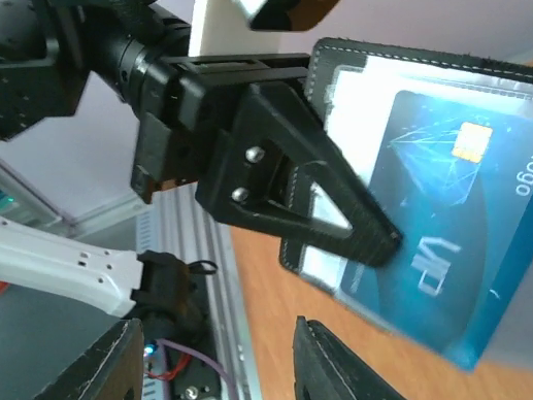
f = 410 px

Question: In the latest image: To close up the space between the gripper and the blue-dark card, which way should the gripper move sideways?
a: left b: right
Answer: b

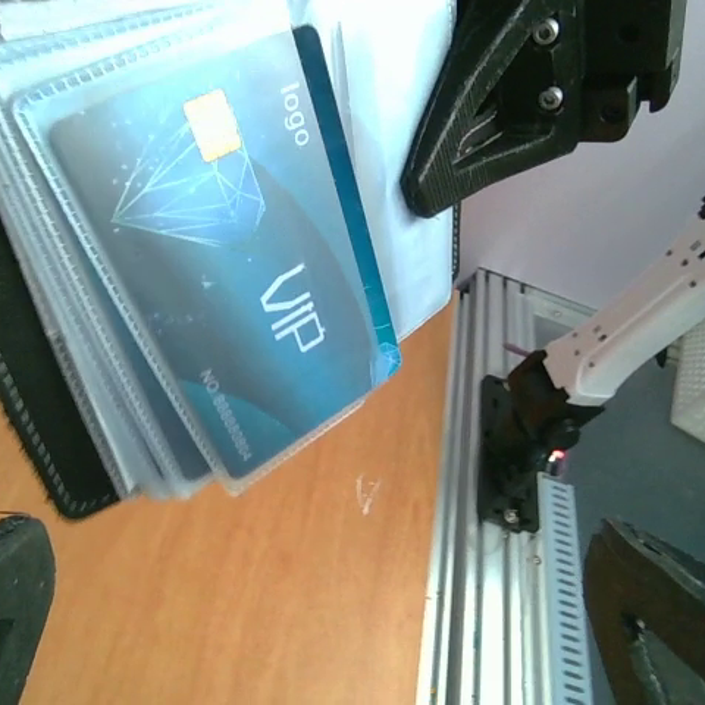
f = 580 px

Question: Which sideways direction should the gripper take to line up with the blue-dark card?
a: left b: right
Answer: a

